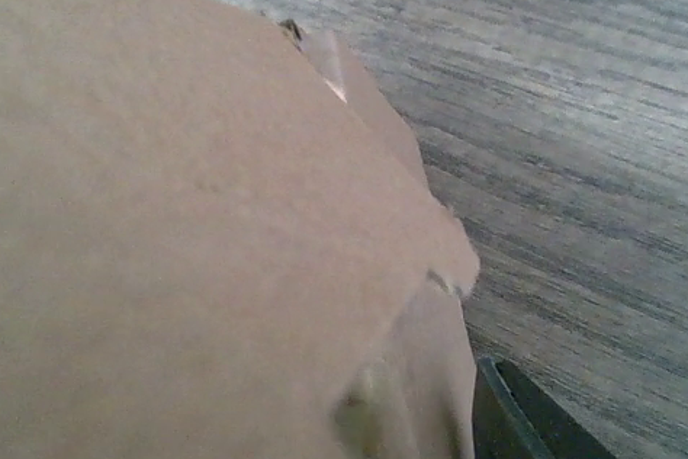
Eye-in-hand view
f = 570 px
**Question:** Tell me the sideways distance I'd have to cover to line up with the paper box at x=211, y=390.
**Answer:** 1.9cm left.

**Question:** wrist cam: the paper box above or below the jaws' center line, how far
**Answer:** 2.4cm up.

